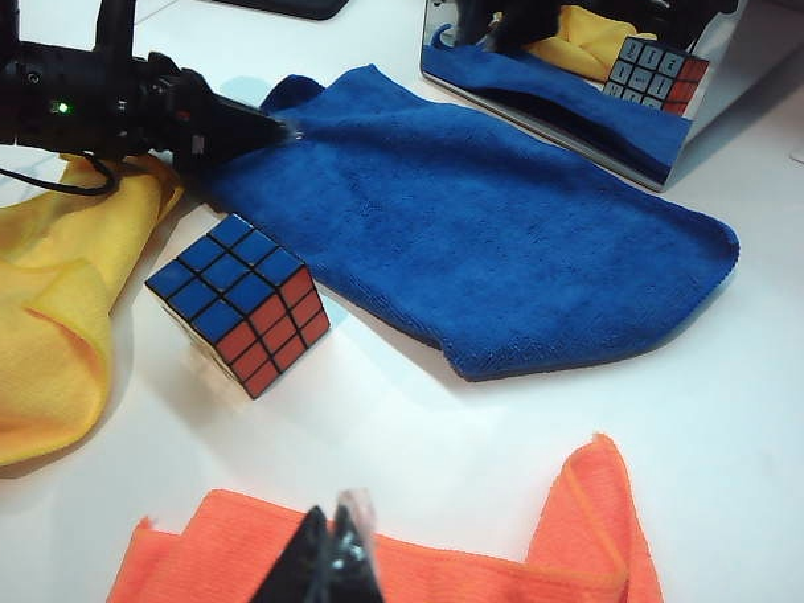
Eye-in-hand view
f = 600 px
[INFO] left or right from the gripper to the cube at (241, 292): Left.
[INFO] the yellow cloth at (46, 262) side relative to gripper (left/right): Left.
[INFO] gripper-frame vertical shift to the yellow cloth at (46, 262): 9.3cm down.
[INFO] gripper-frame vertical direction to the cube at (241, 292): Down.
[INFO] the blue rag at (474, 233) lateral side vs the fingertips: Right.
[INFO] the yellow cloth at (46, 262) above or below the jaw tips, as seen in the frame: Above.
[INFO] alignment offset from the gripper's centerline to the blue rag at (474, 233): 5.3cm right, 7.5cm down.
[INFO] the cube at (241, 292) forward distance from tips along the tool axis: 17.1cm.
